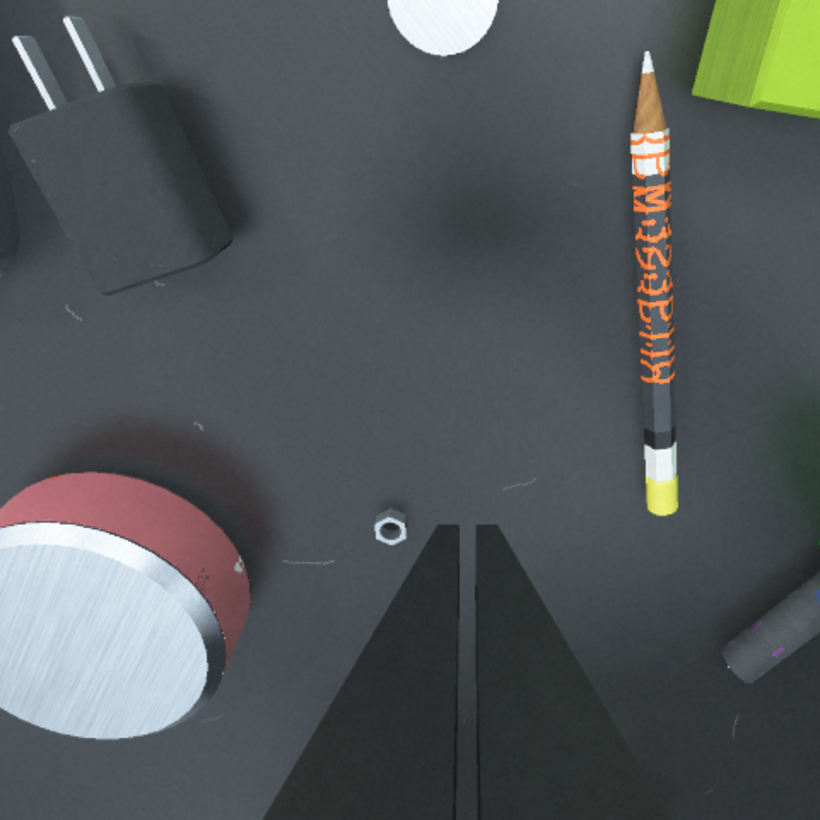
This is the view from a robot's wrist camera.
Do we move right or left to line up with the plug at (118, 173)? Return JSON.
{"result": "left"}
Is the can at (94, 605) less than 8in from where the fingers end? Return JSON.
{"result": true}
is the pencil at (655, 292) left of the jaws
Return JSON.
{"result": false}
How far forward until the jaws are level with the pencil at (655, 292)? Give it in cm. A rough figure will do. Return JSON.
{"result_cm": 8}
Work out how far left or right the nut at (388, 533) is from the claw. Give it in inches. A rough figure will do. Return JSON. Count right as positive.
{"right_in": -1}
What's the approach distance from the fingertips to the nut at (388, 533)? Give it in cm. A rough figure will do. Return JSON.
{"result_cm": 9}
